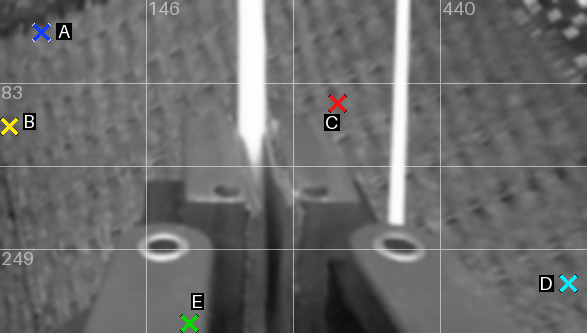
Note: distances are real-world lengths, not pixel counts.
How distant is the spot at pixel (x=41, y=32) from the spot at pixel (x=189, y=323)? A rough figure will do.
roughly 30 cm
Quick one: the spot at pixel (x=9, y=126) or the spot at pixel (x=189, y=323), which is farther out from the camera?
the spot at pixel (x=9, y=126)
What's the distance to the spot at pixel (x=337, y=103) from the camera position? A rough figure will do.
roughly 29 cm
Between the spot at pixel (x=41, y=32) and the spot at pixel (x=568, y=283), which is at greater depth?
the spot at pixel (x=41, y=32)
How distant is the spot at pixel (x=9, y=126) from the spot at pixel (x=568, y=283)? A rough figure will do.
roughly 25 cm
